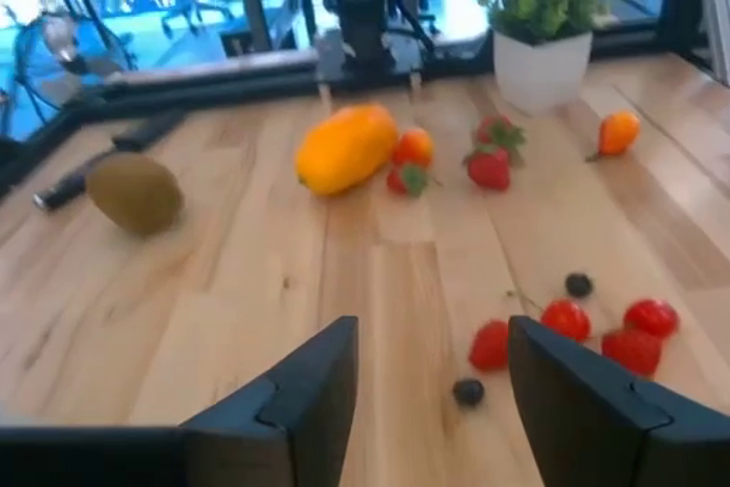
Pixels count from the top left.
Relative to where the gripper currently aims, the small dark round berry @ (469, 390) lies 2.3cm to the right and 7.9cm down.
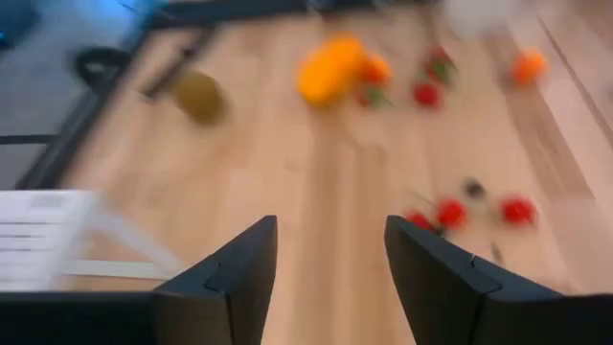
Relative to where the gripper currently aims, the red strawberry @ (426, 95) lies 12.1cm to the right and 2.2cm up.
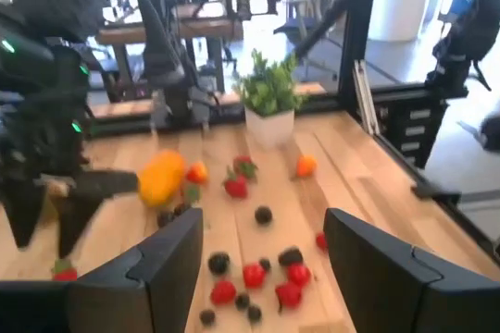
Relative to where the gripper currently aims, the round red fruit @ (298, 272) lies 4.8cm to the right and 15.0cm down.
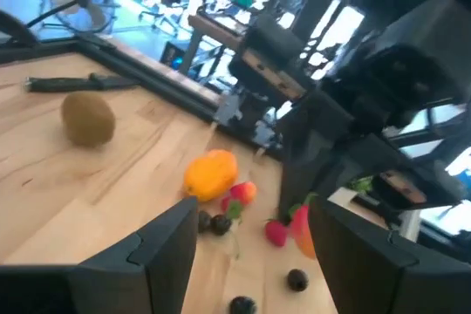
Relative to where the gripper currently aims, the small dark berry @ (297, 279) lies 6.2cm to the right and 18.0cm down.
